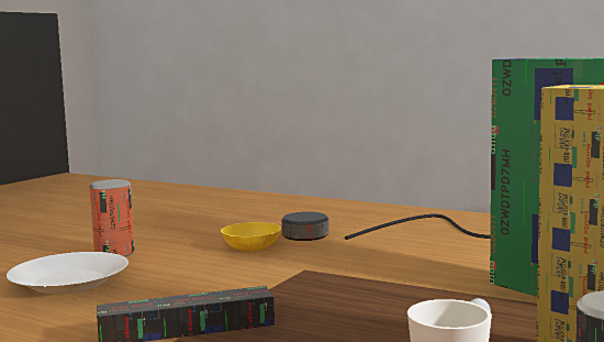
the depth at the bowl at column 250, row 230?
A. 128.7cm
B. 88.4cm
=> A
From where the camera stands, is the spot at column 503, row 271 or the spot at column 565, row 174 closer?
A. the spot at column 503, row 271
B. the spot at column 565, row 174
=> B
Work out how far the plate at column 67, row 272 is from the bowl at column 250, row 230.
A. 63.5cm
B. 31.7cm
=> B
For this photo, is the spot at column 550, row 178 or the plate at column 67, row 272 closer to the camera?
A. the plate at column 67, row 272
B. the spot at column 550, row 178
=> B
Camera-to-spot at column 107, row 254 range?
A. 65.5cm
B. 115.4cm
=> B
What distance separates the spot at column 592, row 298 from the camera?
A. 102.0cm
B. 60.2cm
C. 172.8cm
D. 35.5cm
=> B
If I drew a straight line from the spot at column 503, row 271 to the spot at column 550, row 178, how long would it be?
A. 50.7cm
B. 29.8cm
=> B
